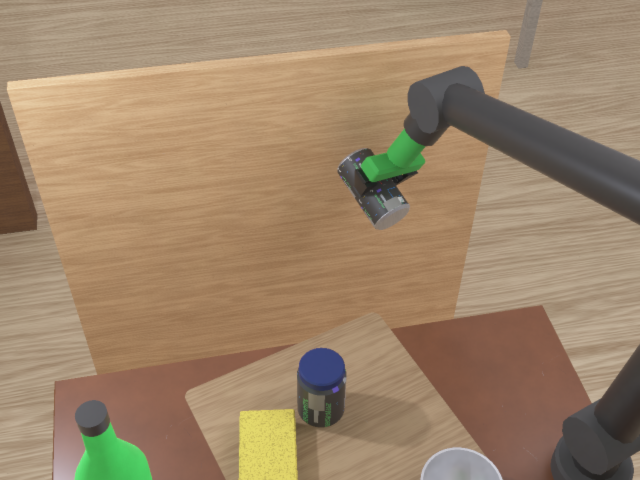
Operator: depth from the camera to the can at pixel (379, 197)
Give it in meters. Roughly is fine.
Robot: 1.3 m
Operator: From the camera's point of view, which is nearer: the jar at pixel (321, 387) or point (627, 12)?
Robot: the jar at pixel (321, 387)
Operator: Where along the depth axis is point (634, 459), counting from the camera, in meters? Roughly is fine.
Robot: 1.8 m
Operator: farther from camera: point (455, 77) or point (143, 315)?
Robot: point (143, 315)
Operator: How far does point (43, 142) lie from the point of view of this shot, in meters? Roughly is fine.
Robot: 1.2 m
